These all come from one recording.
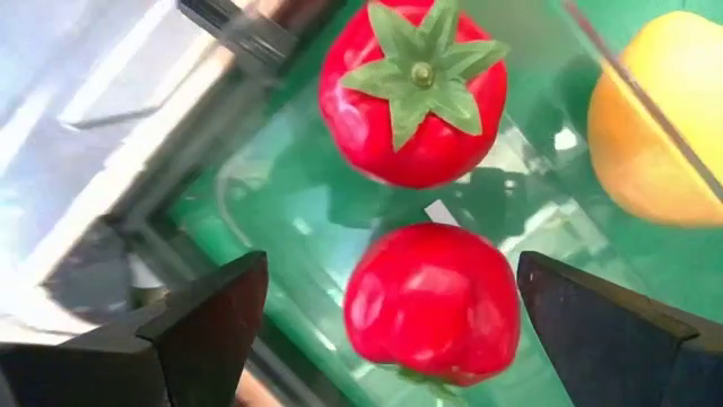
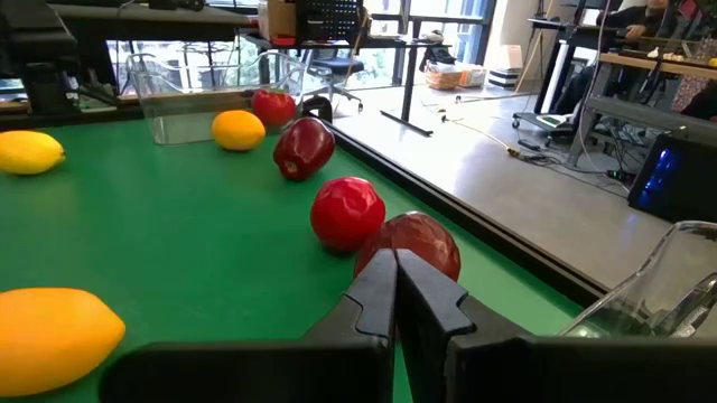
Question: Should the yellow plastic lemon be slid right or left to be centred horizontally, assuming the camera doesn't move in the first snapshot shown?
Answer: left

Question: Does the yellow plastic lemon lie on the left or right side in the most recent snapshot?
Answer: left

